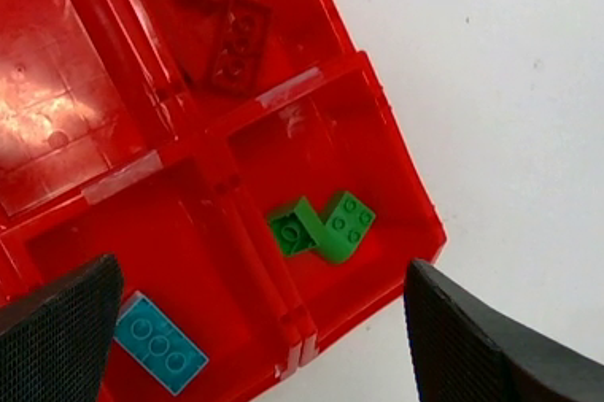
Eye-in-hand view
Query: Suppose the planner mirrors the frame horizontally. Which side, left or right, holds the red tray at pixel (100,61)?
Result: right
Query: To get rid of the part of the red tray at pixel (100,61) with a single half-width crop, which side should I cut away, left or right?
Result: left
